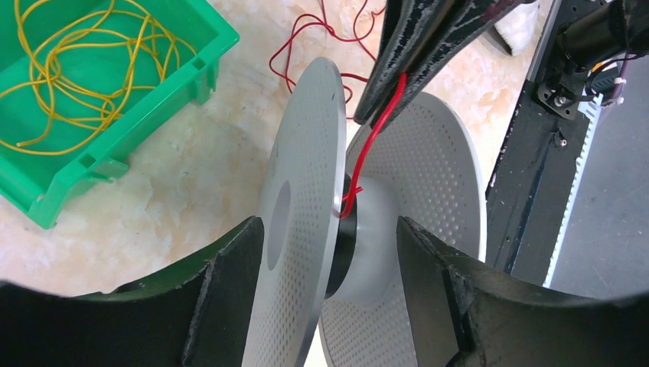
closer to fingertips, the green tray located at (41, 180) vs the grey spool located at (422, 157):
grey spool
